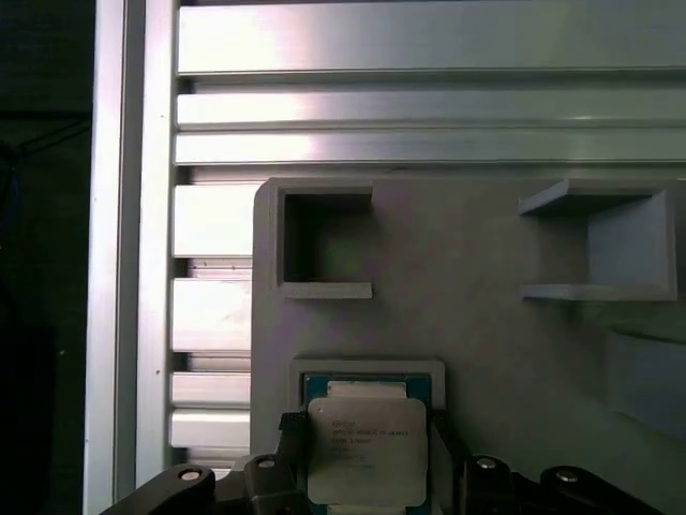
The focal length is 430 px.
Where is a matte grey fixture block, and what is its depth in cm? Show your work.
Position in the image: (629, 217)
Opposite edges: (599, 299), (601, 180)
Size in pixels = √((601 − 599)² + (299 − 180)²) = 119 px
Physical size ≈ 3.7 cm
Depth = focal length × physical size ÷ size in pixels = 430 × 3.7 ÷ 119 = 13.4 cm
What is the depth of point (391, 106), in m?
0.183
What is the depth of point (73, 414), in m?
1.018
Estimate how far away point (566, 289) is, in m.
0.133
